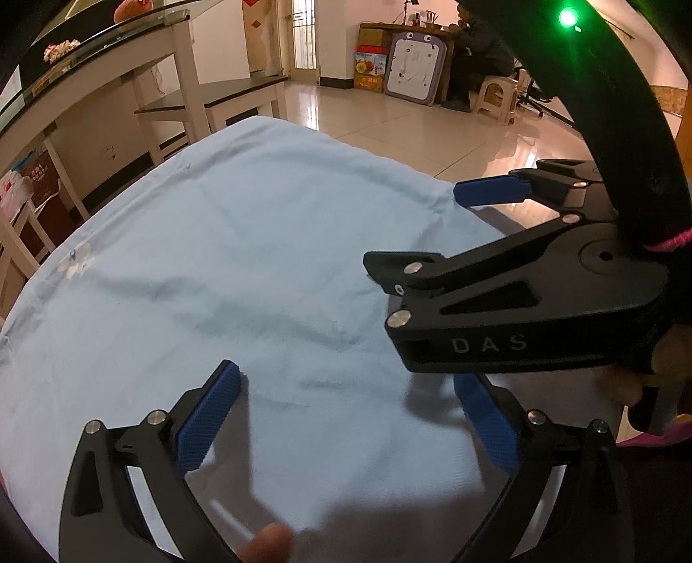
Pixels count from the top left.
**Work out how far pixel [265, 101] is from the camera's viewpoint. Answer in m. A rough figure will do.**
0.67 meters

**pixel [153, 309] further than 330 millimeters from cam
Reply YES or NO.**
NO

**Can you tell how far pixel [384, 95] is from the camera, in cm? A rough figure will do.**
197 centimeters

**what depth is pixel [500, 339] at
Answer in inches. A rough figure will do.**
2 inches

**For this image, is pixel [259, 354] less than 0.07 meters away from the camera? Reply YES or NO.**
NO

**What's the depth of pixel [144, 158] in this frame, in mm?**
1188 millimeters

